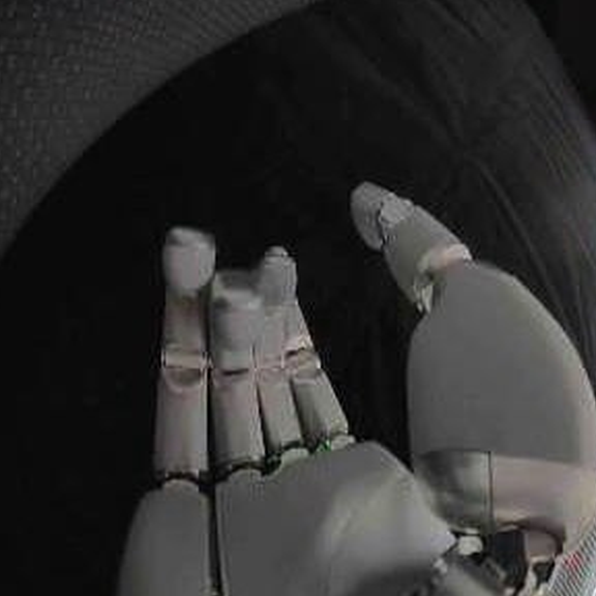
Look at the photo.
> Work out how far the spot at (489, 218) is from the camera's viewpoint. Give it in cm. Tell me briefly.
About 74.2 cm.
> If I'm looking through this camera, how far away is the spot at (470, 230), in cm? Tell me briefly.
Approximately 71.1 cm.
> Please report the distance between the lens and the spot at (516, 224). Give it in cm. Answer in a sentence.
It's roughly 78.0 cm from the lens.
